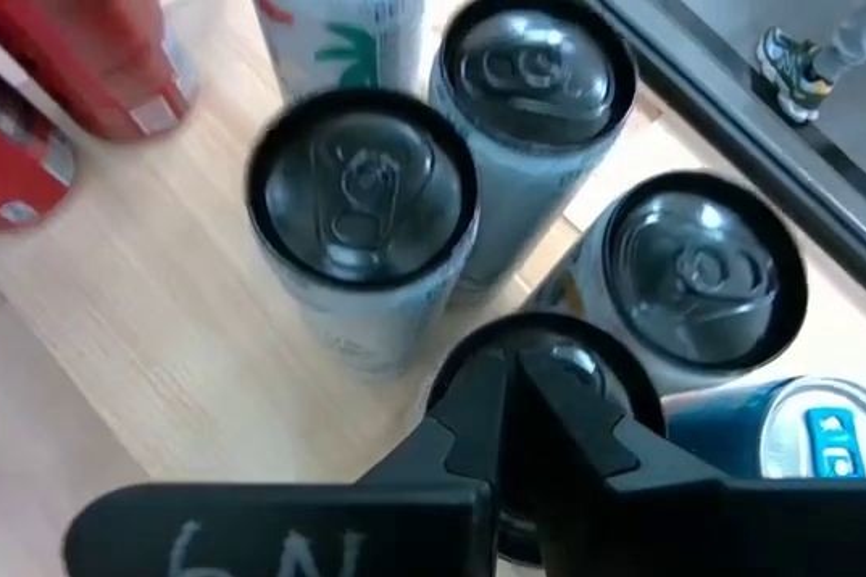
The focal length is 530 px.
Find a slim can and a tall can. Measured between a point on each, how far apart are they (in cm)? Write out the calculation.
Slim can: at (682, 273), depth ~ 13.0 cm
Tall can: at (363, 208), depth ~ 12.2 cm
Offset in the image plane ~ 7.9 cm
Depth offset = 13.0 - 12.2 = 0.8 cm
Straight-line distance = sqrt(offset in the image plane**2 + depth offset**2) = sqrt(7.9**2 + 0.8**2) = 7.9 cm
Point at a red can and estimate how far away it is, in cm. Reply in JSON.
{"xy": [102, 55], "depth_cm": 21.6}
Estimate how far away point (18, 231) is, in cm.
25.5
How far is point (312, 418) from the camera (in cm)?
25.2
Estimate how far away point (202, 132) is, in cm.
28.4
